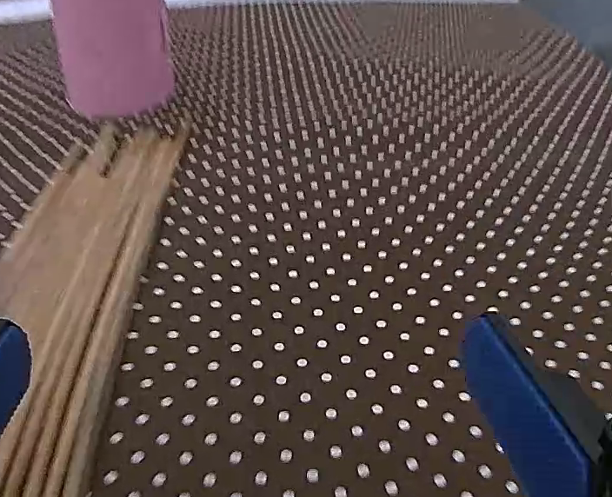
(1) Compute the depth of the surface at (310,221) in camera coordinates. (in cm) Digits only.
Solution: 26.9
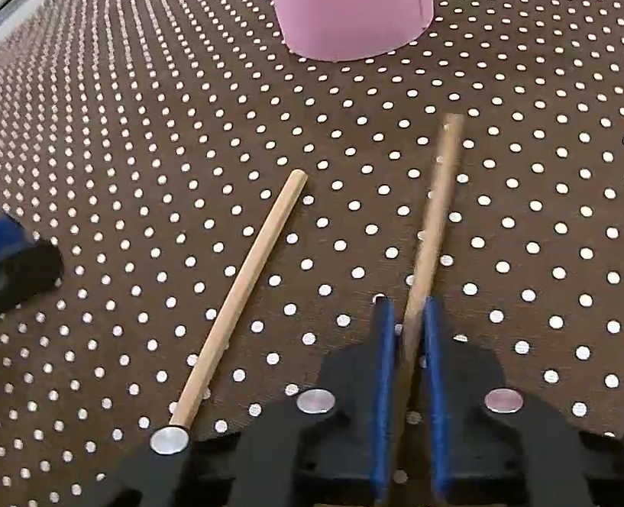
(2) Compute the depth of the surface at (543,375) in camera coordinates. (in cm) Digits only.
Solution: 11.2
